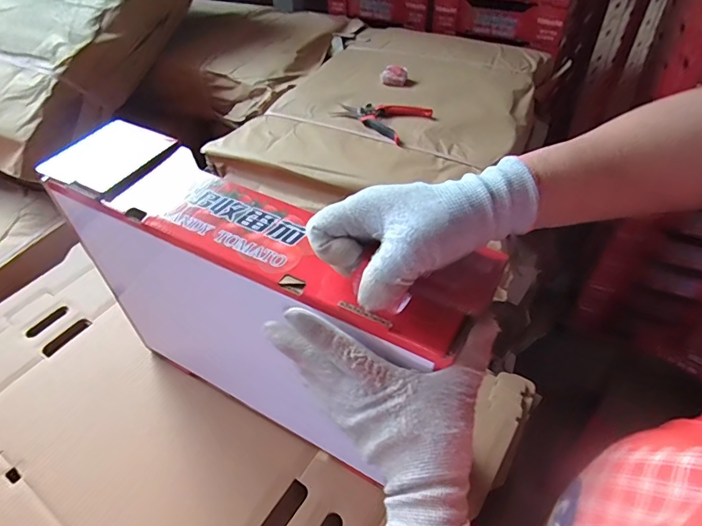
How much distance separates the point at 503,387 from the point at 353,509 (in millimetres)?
255

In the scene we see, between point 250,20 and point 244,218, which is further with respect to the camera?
point 250,20

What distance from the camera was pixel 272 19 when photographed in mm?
1217

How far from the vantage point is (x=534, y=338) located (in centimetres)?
158.0

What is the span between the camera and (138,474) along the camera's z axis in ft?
1.69

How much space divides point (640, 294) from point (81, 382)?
1.45 meters

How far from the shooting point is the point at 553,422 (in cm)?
160.6

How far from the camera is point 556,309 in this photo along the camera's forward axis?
4.944 feet

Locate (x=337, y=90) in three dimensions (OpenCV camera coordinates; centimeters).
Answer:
(-2.8, -35.6, 93.0)

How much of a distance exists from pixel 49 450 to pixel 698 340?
5.376 ft

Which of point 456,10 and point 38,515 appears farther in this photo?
point 456,10

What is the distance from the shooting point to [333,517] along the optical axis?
48.1 cm

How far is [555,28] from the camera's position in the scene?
1.26 m

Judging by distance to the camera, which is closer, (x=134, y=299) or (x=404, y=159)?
(x=134, y=299)

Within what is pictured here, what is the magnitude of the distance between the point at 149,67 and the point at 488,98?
2.530 ft

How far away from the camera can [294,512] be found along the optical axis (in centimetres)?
49.0

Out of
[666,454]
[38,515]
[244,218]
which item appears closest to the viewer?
[666,454]

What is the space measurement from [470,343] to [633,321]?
4.612 feet

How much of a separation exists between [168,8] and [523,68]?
83.8cm

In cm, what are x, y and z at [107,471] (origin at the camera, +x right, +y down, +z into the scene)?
(-27.9, 23.9, 51.7)

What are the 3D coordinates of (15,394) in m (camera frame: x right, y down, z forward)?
(-0.442, 0.173, 0.593)

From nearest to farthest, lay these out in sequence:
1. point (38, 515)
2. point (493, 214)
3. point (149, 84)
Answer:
point (493, 214) → point (38, 515) → point (149, 84)

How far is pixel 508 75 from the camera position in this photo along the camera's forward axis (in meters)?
1.02
